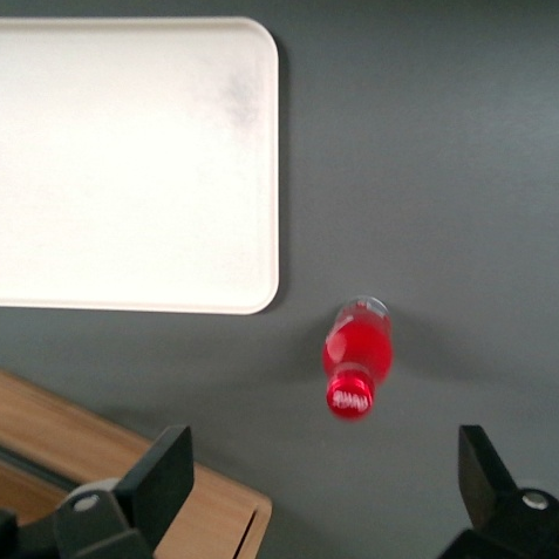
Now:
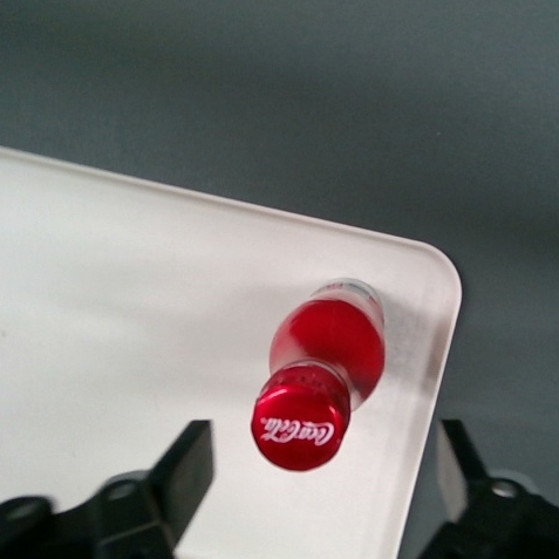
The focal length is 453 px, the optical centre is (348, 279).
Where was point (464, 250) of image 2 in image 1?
[274, 19]
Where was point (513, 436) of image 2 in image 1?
[343, 158]
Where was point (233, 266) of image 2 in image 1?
[108, 70]
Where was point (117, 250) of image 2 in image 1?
[20, 76]
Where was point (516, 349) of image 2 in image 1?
[330, 89]
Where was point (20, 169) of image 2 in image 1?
out of view
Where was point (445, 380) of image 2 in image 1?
[282, 124]
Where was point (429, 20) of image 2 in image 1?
out of view
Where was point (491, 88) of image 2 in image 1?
out of view
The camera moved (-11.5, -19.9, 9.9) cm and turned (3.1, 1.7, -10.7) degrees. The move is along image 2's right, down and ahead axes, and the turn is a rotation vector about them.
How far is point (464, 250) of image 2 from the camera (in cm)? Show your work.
In image 1: (274, 19)
Lens distortion: small
With the camera's turn undone = (274, 19) rotated by (-3.1, -1.7, 10.7) degrees = (309, 40)
Parallax in y = 40 - 250 = -210 px
Pixels from centre = 40 - 279 = -239 px
Depth = (focal length * move down - pixels from centre * move ahead) / parallax = (453 * (-19.9) - (-239) * 9.9) / (-210) = (-9014.7 - (-2366.1)) / (-210) = -6648.6 / (-210) = 31.7 cm
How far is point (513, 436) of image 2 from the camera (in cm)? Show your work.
In image 1: (343, 158)
Lens distortion: small
With the camera's turn undone = (343, 158) rotated by (-3.1, -1.7, 10.7) degrees = (350, 184)
Parallax in y = 184 - 436 = -252 px
Pixels from centre = 184 - 279 = -95 px
Depth = (focal length * move down - pixels from centre * move ahead) / parallax = (453 * (-19.9) - (-95) * 9.9) / (-252) = (-9014.7 - (-940.5)) / (-252) = -8074.2 / (-252) = 32.0 cm
